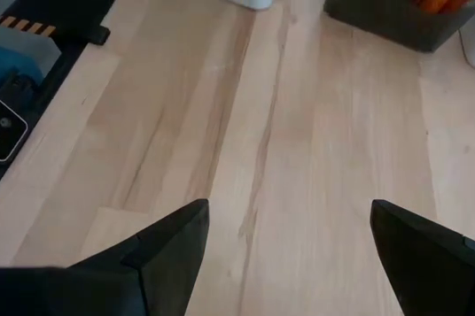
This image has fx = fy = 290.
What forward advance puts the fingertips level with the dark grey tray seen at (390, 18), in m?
0.336 meters
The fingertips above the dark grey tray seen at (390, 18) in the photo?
no
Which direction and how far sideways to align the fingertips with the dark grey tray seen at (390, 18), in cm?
right by 16.2 centimeters
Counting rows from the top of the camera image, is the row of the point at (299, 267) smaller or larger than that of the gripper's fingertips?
larger
